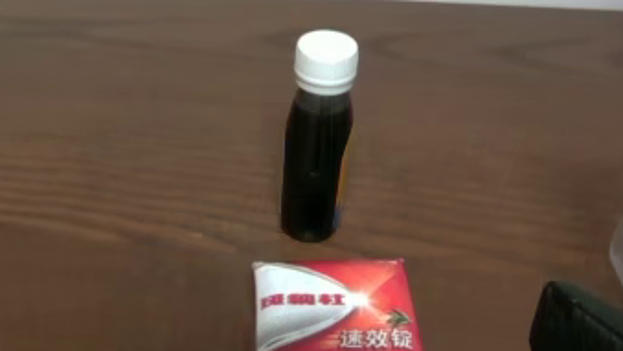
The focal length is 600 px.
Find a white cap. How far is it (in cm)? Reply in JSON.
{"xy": [328, 48], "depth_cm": 28.1}
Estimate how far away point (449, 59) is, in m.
0.50
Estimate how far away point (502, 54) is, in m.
0.51
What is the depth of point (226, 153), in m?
0.40
